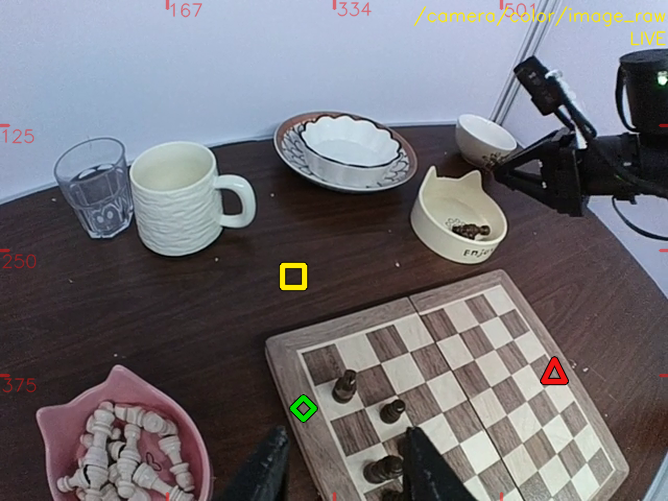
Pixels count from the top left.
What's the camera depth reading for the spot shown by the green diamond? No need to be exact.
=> Roughly 10 inches from the viewpoint.
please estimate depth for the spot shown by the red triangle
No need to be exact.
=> Roughly 12 inches.
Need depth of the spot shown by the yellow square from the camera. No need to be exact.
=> It's 14 inches away.
